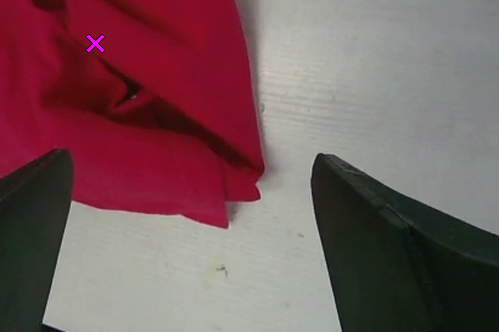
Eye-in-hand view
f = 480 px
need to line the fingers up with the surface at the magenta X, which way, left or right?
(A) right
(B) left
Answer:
B
